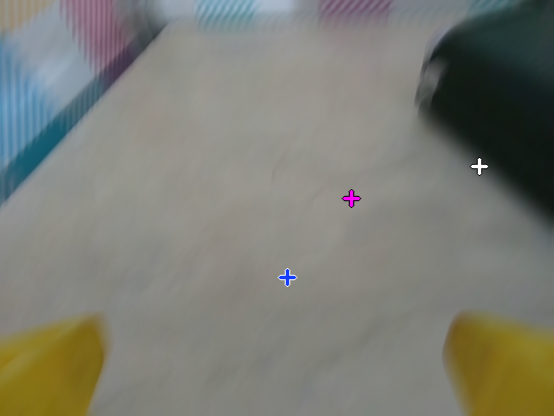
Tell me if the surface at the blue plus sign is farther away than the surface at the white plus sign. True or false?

False.

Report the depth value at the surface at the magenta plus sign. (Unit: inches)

9.2

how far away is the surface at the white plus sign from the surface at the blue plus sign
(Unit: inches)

6.1

